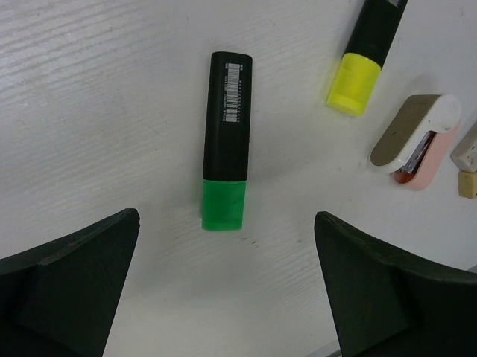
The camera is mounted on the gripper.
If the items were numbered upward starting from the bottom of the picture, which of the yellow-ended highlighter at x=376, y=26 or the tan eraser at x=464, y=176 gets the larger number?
the yellow-ended highlighter
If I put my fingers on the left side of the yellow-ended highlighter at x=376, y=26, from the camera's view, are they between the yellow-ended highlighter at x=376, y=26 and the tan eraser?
no
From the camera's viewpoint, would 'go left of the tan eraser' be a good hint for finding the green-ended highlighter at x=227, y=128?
yes
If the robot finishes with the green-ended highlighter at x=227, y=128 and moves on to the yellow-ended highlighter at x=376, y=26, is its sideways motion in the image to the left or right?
right
